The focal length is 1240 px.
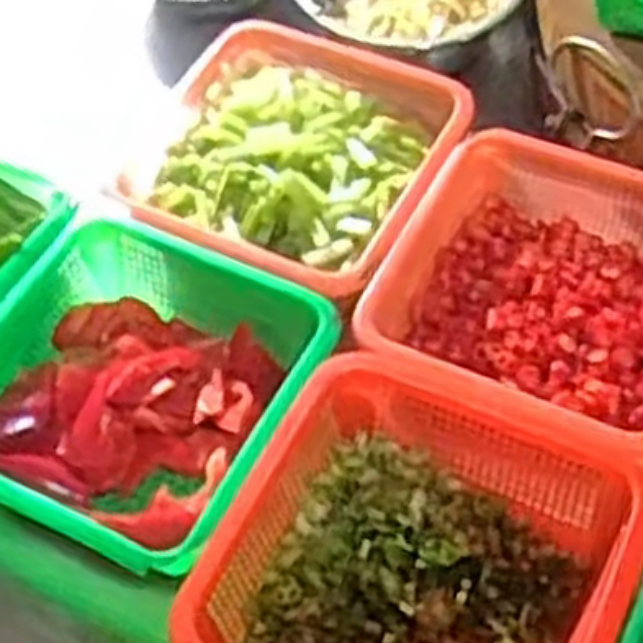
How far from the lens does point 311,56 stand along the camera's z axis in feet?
2.533

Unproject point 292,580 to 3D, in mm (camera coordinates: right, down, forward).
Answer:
(-14, 121, 600)

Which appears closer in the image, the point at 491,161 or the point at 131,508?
the point at 131,508

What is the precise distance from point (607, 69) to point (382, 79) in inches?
5.49

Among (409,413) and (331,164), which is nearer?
(409,413)

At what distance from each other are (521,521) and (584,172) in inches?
8.07

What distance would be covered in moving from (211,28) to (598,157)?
0.298 m

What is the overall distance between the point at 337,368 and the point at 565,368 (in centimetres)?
12.8

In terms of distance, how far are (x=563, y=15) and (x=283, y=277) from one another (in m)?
0.230

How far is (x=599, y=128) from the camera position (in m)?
0.714

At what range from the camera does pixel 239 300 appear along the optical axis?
0.681 meters

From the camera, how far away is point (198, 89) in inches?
30.59

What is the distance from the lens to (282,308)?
66.5 centimetres

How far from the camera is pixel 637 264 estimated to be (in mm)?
695

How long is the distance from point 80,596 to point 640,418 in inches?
12.44

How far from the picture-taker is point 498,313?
67.6 cm

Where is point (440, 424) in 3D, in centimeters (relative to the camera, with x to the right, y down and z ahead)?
(6.1, 5.2, 63.3)

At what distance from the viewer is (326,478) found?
24.76 inches

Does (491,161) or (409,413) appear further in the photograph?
(491,161)

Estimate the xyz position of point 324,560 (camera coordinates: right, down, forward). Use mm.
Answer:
(2, 113, 601)

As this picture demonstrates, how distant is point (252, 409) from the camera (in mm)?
649
